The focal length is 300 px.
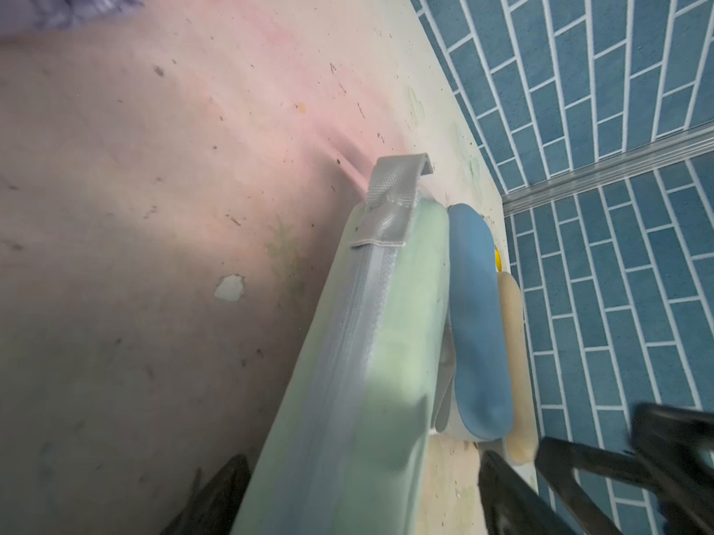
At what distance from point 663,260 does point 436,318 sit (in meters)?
0.600

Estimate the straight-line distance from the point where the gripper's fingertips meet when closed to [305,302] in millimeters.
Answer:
65

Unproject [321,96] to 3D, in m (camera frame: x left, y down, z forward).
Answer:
(0.020, -0.091, 0.178)

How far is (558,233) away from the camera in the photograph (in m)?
0.599

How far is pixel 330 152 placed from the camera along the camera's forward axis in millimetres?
174

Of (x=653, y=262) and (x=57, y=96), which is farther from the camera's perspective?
(x=653, y=262)

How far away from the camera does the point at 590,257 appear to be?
1.801 feet

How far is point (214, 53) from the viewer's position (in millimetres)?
125

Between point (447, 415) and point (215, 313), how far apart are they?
0.425ft

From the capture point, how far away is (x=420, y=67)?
35.0 cm

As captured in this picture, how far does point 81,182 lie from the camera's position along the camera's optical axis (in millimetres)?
82

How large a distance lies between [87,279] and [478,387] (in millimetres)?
179

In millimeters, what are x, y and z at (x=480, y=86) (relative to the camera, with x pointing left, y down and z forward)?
(-192, -260, 478)

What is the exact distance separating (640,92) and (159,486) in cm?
68.9

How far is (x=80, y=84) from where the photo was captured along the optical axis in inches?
3.44

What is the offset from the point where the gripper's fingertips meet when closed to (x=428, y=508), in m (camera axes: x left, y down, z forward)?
(-0.042, 0.083, 0.083)

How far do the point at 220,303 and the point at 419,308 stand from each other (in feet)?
0.231

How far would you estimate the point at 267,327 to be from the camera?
11.7 centimetres

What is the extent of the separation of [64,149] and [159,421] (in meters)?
0.072

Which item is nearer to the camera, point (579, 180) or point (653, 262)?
point (653, 262)

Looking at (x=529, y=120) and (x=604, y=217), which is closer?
(x=529, y=120)

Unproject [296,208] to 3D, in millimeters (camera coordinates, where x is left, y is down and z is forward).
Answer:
(28, -25, 143)

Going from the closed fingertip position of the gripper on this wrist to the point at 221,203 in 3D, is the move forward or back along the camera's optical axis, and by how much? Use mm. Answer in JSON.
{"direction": "forward", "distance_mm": 21}

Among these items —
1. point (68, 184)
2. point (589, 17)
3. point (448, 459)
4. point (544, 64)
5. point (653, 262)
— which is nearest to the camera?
point (68, 184)

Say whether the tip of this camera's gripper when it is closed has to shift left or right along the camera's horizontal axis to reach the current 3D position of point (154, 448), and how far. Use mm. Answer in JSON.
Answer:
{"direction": "left", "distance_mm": 57}

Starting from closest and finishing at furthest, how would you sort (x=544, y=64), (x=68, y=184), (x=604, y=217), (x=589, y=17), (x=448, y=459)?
1. (x=68, y=184)
2. (x=448, y=459)
3. (x=589, y=17)
4. (x=544, y=64)
5. (x=604, y=217)

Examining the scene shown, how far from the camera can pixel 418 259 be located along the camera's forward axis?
0.120m
